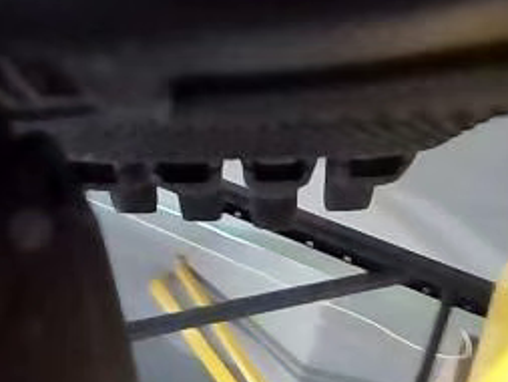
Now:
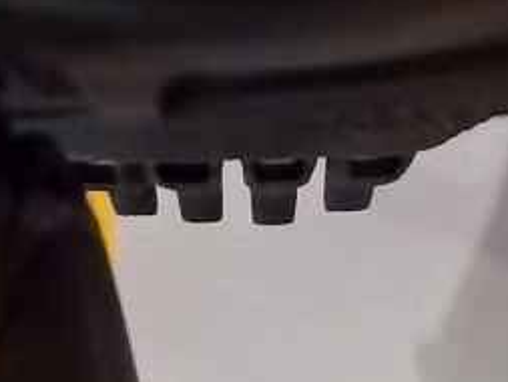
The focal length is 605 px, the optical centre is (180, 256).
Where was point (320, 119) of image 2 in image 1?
on the gripper
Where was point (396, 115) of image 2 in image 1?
on the gripper
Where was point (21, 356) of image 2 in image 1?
on the gripper
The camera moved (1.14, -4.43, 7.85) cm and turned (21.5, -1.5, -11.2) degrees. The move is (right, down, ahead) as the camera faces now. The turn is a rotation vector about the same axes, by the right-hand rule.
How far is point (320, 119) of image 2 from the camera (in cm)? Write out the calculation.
Match in image 1: it moves with the camera, so can't triangulate
Depth by eye ≈ 6.8 cm
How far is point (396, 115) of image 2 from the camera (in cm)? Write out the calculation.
Match in image 1: it moves with the camera, so can't triangulate
Depth by eye ≈ 6.8 cm
